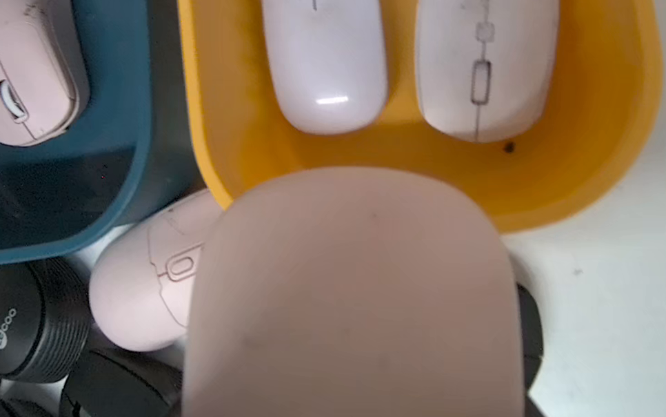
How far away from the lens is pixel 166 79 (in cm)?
19.0

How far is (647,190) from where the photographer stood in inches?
7.69

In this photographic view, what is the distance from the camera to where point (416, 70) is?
7.74 inches

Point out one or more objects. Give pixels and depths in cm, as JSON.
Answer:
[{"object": "yellow bin", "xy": [618, 92], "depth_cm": 15.2}]

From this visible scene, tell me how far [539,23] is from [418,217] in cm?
14.2

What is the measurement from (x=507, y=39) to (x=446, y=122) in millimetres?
40

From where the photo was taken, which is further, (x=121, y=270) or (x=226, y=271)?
(x=121, y=270)

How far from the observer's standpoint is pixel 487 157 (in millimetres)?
210

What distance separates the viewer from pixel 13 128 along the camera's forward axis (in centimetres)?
25.0

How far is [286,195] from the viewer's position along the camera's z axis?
78 mm

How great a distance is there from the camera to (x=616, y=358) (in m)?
0.203

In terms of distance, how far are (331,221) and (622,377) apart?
189 mm

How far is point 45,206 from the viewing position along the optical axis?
274mm

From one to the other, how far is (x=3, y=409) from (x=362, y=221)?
11.15 inches

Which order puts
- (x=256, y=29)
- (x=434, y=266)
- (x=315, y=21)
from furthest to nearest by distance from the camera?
(x=256, y=29) → (x=315, y=21) → (x=434, y=266)

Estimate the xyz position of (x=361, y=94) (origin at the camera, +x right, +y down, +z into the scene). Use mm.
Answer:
(13, -49, 205)

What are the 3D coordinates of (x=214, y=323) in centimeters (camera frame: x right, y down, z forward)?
(-1.9, 1.6, 7.7)

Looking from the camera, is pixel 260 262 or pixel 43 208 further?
pixel 43 208
